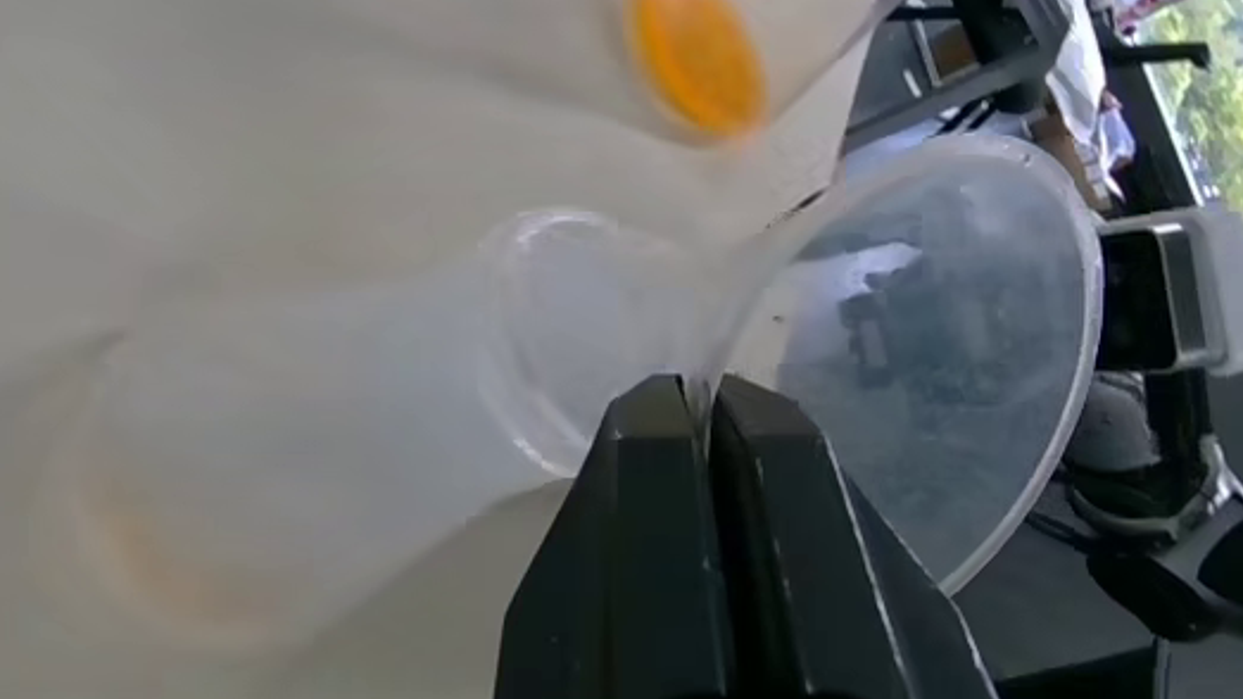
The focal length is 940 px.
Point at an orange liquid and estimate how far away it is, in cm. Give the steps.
Pixel: (690, 39)
Edge pixels: (643, 73), (742, 27)
Apparent size = √((742 - 643)² + (73 - 27)²) = 109 px
True size ≈ 4.5 cm
Distance from the camera = focal length · true size / apparent size = 940 · 4.5 / 109 = 38.8 cm
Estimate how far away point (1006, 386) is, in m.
0.131
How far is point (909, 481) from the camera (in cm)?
13.4
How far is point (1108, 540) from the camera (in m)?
0.416
